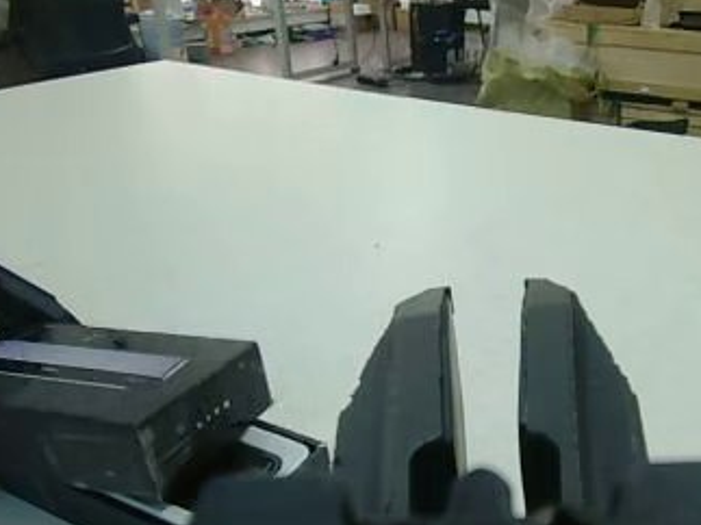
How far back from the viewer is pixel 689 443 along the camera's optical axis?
22.1 centimetres

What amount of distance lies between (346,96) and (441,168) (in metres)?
0.315

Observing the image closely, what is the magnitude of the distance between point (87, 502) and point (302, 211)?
0.294 m

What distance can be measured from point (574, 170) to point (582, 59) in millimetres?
2377

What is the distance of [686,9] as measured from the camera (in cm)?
253.8

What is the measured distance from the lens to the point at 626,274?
35.4cm

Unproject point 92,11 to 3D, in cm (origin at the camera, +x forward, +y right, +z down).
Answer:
(242.5, -81.3, -80.6)

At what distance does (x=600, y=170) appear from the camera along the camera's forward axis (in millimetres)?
536

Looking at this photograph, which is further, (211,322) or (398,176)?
(398,176)

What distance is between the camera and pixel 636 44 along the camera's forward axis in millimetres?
2574

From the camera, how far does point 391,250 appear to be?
407 mm

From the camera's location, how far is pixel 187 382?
0.660ft

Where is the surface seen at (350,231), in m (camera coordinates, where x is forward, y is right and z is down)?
(0.443, 0.001, -0.021)

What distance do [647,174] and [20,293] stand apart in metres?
0.452

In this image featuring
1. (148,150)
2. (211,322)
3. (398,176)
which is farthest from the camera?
(148,150)

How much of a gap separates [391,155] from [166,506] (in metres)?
0.445

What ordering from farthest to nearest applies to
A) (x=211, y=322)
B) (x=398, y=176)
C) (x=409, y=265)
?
(x=398, y=176) > (x=409, y=265) > (x=211, y=322)

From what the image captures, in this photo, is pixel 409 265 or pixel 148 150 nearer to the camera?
pixel 409 265

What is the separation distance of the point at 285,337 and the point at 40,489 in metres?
0.123

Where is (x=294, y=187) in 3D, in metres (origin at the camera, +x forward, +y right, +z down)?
(0.530, -0.041, -0.057)

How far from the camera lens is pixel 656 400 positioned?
0.247 metres

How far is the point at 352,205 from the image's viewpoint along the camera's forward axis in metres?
0.485
